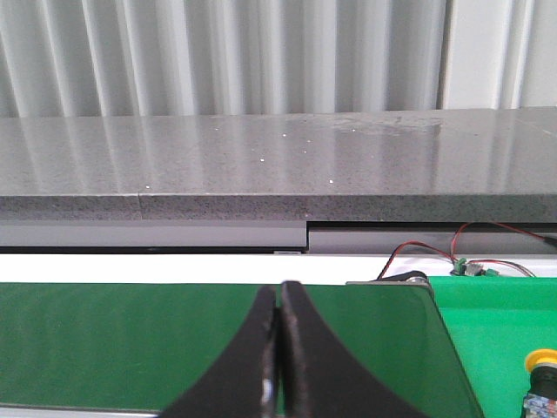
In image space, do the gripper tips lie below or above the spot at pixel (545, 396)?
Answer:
Above.
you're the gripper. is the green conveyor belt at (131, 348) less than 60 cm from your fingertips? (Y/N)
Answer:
Y.
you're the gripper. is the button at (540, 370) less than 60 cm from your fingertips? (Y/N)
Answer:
Y.
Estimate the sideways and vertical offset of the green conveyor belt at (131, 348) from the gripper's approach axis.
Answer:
11.5 cm to the left / 15.4 cm down.
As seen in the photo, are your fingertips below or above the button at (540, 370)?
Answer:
Above.
